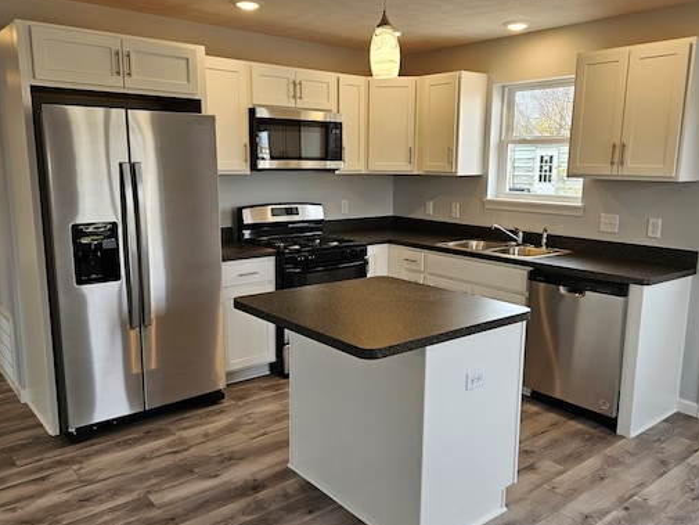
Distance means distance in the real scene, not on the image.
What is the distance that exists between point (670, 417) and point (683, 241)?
1065 mm

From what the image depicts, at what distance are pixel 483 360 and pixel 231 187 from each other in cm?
262

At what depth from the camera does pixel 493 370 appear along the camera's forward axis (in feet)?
7.51

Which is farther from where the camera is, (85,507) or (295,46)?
(295,46)

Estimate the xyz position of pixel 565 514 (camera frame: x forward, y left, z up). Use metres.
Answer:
(2.44, -0.94, -1.09)

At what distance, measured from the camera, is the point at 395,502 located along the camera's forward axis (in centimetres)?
225

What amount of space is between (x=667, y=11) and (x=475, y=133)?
58.2 inches

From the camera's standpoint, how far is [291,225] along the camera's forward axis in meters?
4.49

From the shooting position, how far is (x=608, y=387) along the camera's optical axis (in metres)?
3.20

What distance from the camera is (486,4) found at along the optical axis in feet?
10.8

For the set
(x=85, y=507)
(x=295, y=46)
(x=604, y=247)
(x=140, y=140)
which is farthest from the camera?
(x=295, y=46)

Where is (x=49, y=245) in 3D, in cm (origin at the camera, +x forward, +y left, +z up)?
(297, 155, 9)

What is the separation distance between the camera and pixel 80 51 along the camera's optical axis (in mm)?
2940

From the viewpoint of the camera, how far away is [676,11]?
3.25 metres

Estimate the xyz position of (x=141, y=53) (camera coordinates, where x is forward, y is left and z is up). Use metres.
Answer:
(3.12, 1.13, 1.14)

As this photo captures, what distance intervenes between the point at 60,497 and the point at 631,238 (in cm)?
348

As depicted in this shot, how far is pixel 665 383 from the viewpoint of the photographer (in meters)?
3.32

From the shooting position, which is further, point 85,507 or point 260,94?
point 260,94

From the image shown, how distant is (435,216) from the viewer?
4932mm

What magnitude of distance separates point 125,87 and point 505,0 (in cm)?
218

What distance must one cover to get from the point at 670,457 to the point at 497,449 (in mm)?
1187

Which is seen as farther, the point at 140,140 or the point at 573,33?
the point at 573,33

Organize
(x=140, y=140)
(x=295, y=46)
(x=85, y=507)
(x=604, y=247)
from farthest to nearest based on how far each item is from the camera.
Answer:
(x=295, y=46) > (x=604, y=247) > (x=140, y=140) > (x=85, y=507)
